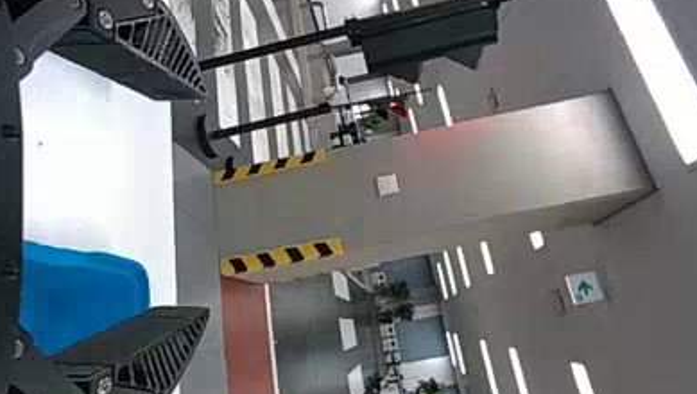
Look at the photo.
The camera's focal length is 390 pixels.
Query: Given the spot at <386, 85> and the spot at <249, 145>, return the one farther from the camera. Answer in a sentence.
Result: Ranking the spot at <386, 85> and the spot at <249, 145> by depth, the farther comes out as the spot at <386, 85>.
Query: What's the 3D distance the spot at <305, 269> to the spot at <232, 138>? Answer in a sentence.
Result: Between the spot at <305, 269> and the spot at <232, 138>, the distance is 1.26 metres.
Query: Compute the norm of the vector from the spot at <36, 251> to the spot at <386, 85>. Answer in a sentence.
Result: The distance from the spot at <36, 251> to the spot at <386, 85> is 9.13 metres.
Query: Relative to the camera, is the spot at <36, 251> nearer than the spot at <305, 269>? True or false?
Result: True.
